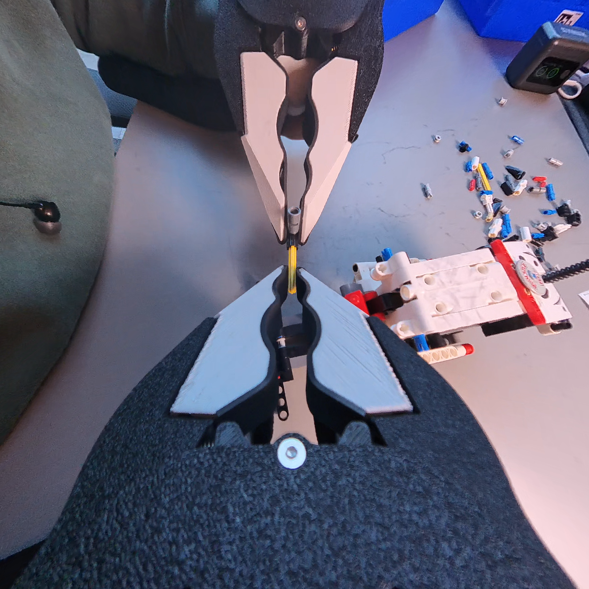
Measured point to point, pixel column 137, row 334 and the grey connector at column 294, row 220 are 14.2cm apart.
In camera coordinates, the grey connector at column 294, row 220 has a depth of 14.7cm.
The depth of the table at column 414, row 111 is 32.2cm.
